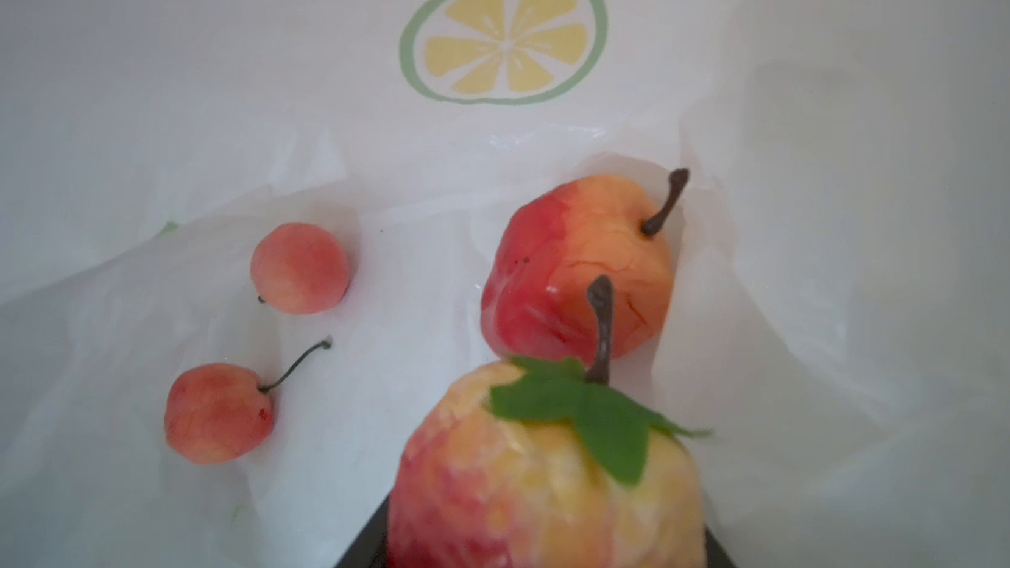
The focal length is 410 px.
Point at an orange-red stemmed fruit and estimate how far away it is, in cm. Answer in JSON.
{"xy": [298, 259], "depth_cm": 18.4}
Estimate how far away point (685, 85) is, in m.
0.164
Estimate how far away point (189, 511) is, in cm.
20.5
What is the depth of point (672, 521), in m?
0.062
